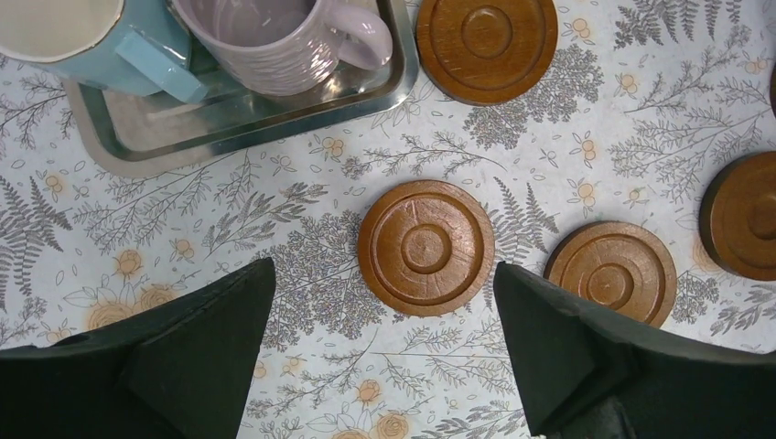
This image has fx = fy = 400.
**How far ahead of your fingertips is the coaster at (426, 246), counting only the way the gripper faces in cm? Round it.**
approximately 11 cm

**what's the side-to-side gap from the fingers to the coaster at (426, 246)
Use cm. Round it.**
3 cm to the right

**what's the side-to-side gap from the fingers to the metal tray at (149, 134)
Use cm. Round it.**
18 cm to the left

**Along the approach vector, what's the offset from the TCP to the metal tray in cm? Round it.**
approximately 17 cm

